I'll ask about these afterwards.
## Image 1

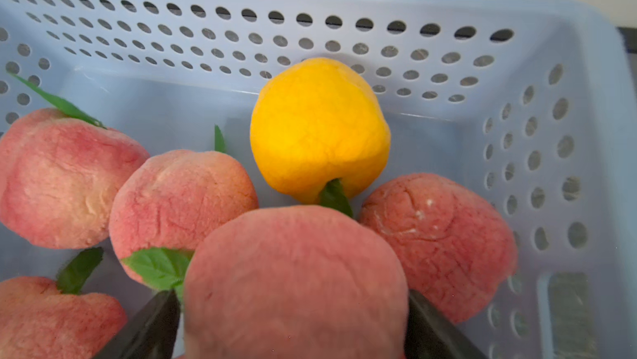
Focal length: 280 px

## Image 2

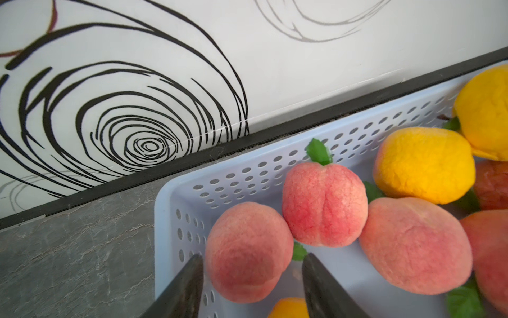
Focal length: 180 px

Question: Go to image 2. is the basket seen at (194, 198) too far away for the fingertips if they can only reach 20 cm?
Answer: Nope.

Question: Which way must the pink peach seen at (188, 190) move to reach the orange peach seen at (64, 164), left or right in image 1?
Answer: Left.

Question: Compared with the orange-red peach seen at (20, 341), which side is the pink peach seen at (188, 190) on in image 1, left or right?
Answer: Right.

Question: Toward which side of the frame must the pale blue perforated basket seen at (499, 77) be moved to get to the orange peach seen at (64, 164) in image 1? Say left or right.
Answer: Left.

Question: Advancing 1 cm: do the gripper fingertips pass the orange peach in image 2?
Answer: Nope.

